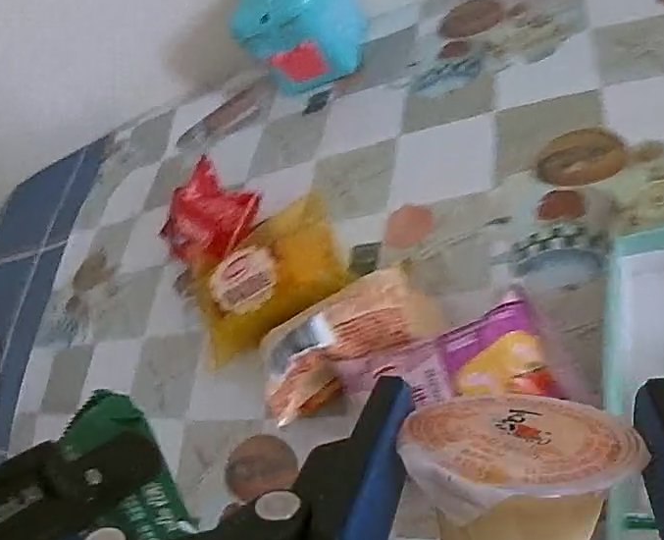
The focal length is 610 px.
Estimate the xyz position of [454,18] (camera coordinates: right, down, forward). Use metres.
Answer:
(0.087, -0.193, 0.429)

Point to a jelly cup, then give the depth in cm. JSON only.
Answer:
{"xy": [519, 489], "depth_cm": 9.0}

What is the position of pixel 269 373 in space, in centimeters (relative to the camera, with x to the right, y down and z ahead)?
(-3.3, 5.1, 29.8)

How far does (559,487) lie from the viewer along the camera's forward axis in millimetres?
89

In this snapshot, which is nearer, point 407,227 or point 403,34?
point 407,227

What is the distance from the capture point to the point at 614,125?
0.984 ft

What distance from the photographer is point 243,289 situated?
13.14 inches

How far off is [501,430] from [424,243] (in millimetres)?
229

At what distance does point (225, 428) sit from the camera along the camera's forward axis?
34.9 cm

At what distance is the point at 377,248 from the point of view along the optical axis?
350 millimetres

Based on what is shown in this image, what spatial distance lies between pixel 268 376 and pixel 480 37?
27.9 centimetres

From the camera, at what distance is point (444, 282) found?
12.28 inches

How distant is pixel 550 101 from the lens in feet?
1.10

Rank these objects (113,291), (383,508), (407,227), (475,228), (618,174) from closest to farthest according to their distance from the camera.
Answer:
(383,508)
(618,174)
(475,228)
(407,227)
(113,291)

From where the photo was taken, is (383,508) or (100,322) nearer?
(383,508)

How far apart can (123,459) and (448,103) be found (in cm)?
30.2

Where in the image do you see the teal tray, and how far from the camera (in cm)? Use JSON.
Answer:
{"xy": [610, 327], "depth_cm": 21.7}

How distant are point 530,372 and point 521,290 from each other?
63 millimetres

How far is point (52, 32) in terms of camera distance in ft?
1.88
